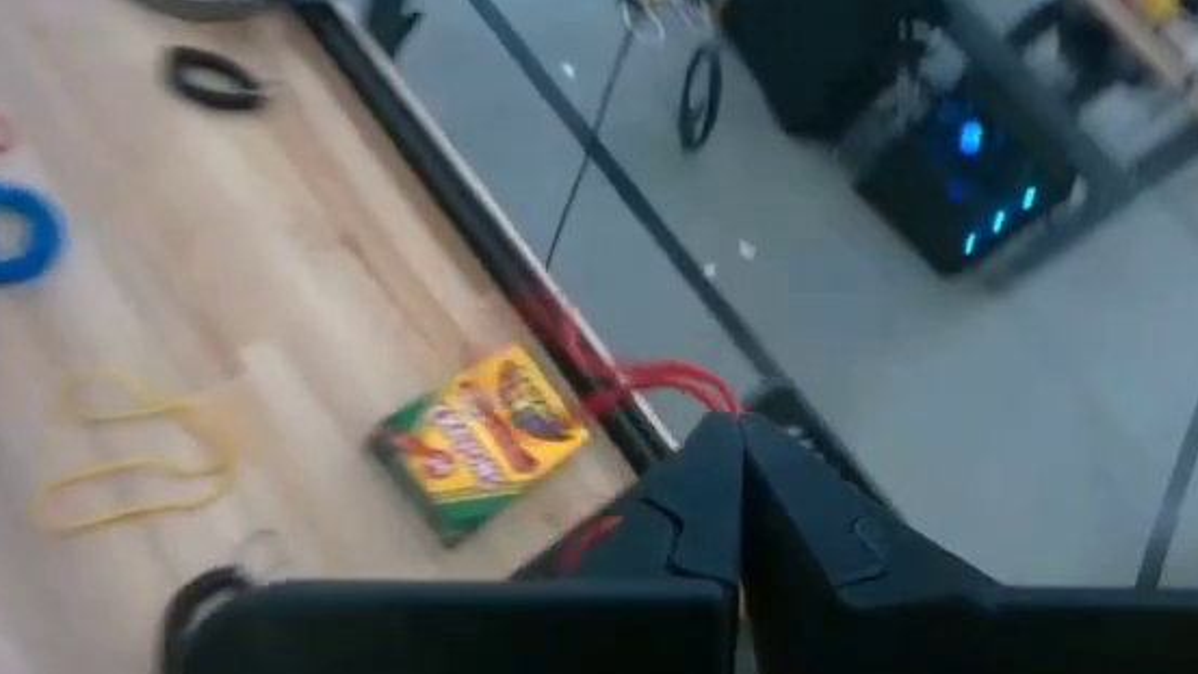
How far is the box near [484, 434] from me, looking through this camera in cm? Around 37.7 centimetres
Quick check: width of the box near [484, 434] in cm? Around 9.8 centimetres
